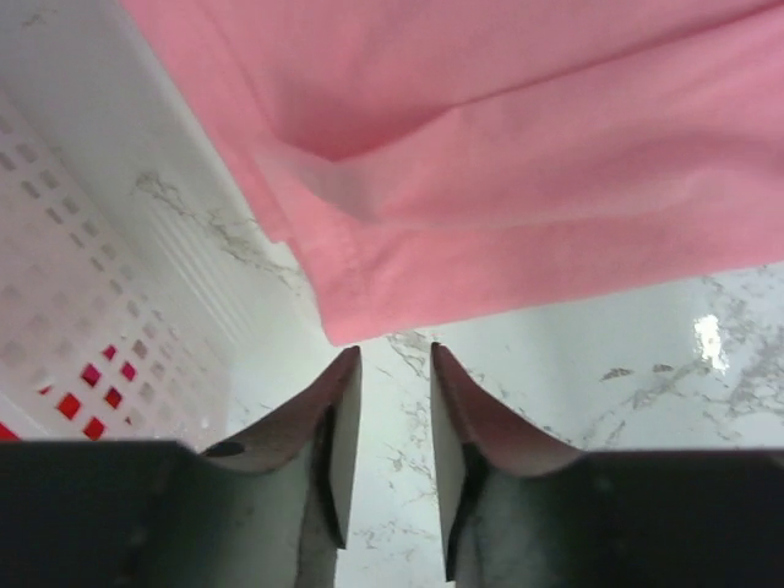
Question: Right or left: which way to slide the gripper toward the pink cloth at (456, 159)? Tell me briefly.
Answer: In this image, the pink cloth at (456, 159) sits on the gripper's right.

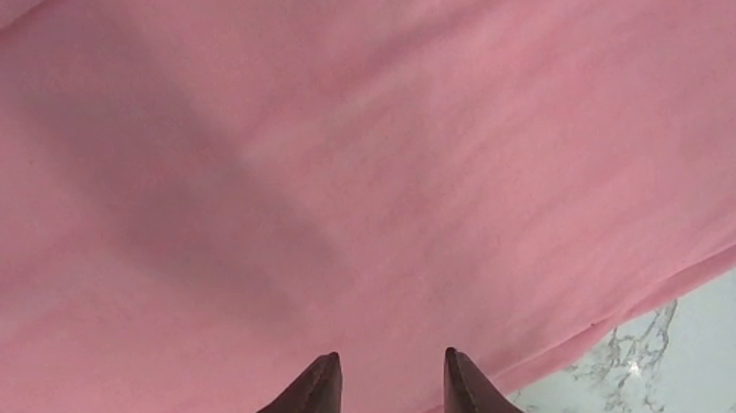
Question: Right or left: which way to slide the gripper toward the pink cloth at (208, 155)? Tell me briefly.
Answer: In this image, the pink cloth at (208, 155) sits on the gripper's left.

